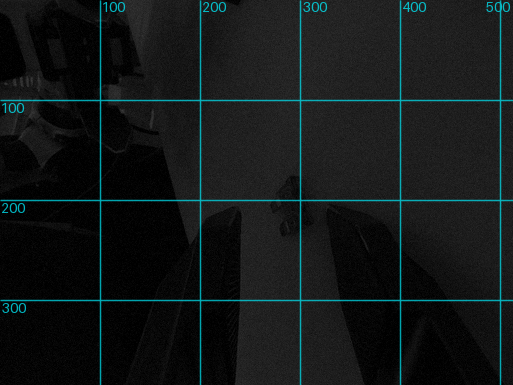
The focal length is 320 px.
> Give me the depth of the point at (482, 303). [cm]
6.5 centimetres
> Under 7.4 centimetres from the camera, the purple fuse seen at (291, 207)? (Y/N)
N
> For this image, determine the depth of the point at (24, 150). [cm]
36.6 centimetres
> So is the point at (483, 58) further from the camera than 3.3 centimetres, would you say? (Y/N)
Y
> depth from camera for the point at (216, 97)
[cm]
17.3 centimetres
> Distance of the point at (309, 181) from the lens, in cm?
11.1 centimetres
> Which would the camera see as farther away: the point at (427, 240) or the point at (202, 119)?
the point at (202, 119)
